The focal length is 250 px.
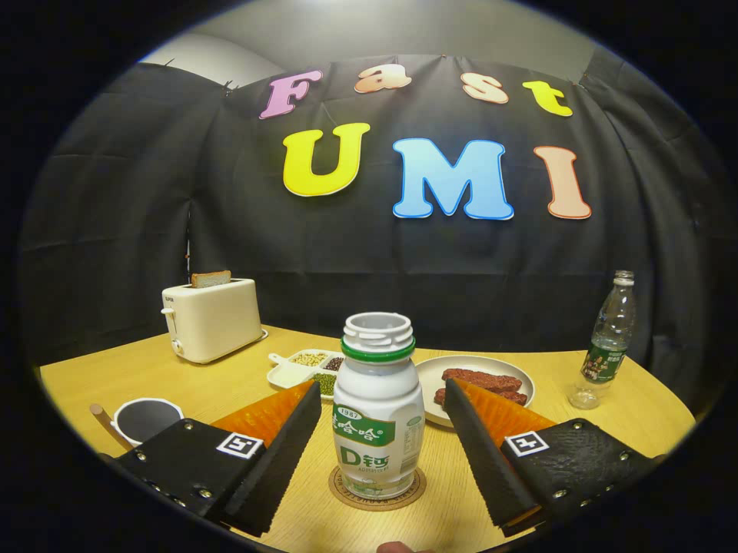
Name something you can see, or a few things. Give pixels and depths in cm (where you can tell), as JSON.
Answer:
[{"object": "round coaster", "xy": [378, 504]}, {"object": "desk", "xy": [626, 418]}, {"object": "cup", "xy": [144, 418]}, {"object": "uncapped bottle", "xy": [378, 407], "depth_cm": 10.8}]

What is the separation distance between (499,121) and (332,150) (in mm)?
562

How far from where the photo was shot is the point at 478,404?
0.331ft

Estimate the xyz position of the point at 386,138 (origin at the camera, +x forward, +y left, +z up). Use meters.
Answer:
(0.683, -0.046, 0.501)

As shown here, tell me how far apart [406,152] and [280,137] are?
1.677 feet

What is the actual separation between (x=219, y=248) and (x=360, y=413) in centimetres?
99.8

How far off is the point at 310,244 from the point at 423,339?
470 mm

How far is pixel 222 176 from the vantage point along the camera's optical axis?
878mm

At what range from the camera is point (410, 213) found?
2.211 feet

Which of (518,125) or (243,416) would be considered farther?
(518,125)

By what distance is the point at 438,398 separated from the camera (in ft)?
0.986

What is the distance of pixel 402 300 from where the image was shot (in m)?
0.691

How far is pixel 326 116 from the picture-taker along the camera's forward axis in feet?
2.428

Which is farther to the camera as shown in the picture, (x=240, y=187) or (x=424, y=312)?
(x=240, y=187)

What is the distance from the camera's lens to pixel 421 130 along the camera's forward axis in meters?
0.651

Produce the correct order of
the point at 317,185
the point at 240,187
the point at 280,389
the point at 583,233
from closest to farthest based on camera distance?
1. the point at 280,389
2. the point at 583,233
3. the point at 317,185
4. the point at 240,187

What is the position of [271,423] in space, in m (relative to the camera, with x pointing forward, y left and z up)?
(0.086, 0.044, -0.072)

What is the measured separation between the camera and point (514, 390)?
292 millimetres
